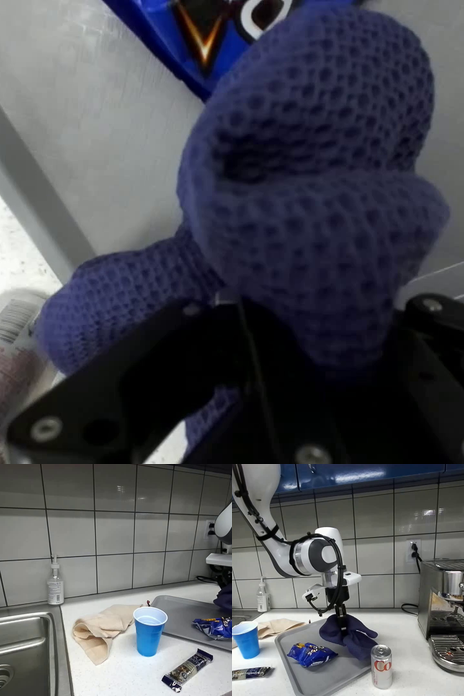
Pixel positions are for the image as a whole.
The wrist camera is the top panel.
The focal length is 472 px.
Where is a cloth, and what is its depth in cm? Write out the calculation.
Location: (313, 187)
Opposite edges: (181, 158), (390, 322)
Apparent size = sqrt((390 - 181)^2 + (322 - 158)^2) = 266 px
Actual size: about 6.0 cm
Depth = focal length * actual size / apparent size = 472 * 6.0 / 266 = 10.6 cm
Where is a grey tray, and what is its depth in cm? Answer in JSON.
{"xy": [88, 134], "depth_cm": 23.8}
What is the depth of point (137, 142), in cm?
23.8
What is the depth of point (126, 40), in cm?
21.8
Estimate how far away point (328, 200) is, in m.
0.100
